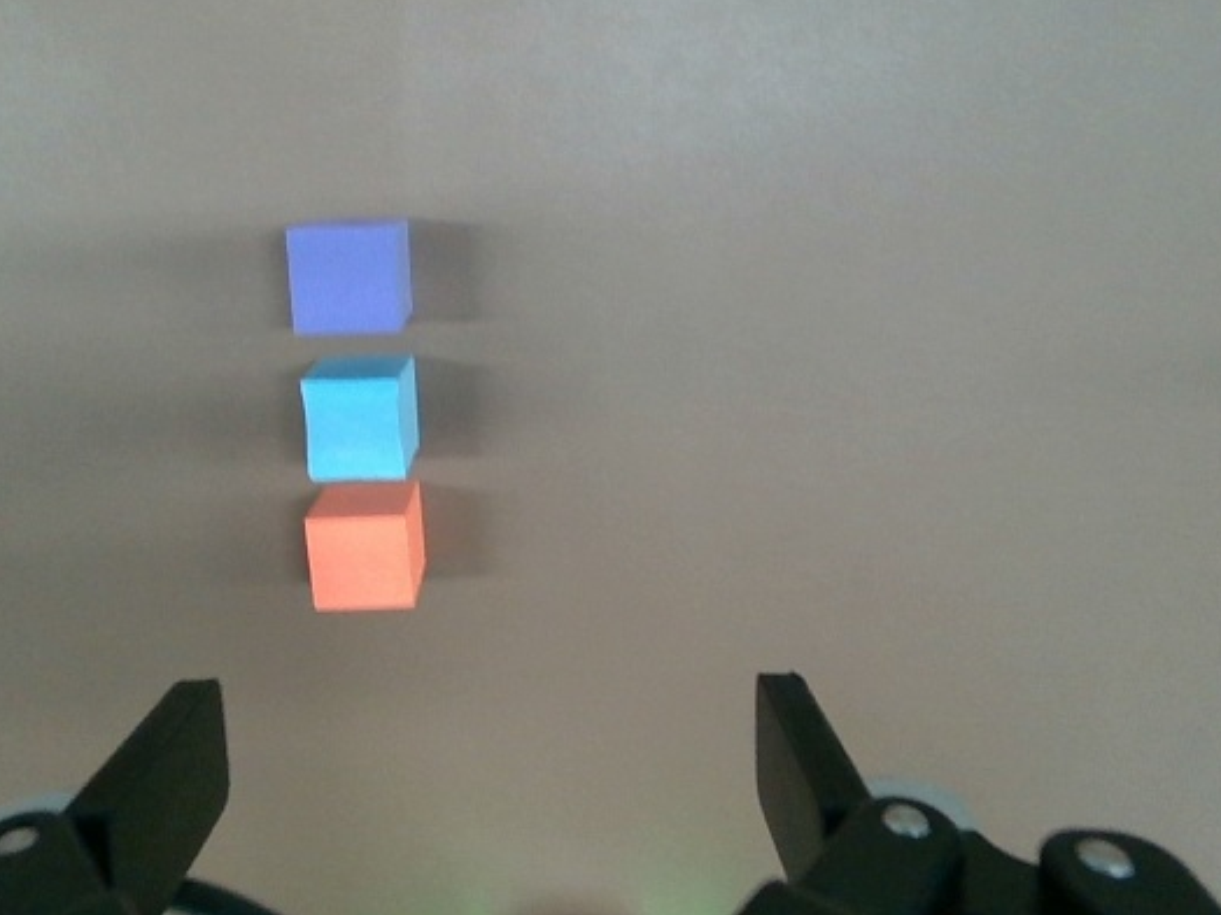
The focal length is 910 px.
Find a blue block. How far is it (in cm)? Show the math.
Position in the image: (355, 399)
Opposite edges: (357, 356), (364, 481)
Span in the image = √((364 - 357)² + (481 - 356)²) = 125 px
Physical span ≈ 7.9 cm
Distance = focal length · physical span / span in the image = 910 · 7.9 / 125 = 57.5 cm
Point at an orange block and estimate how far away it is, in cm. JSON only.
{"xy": [366, 538], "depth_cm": 54.6}
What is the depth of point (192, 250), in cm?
55.9
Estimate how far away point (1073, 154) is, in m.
0.543
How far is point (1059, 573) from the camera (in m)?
0.617
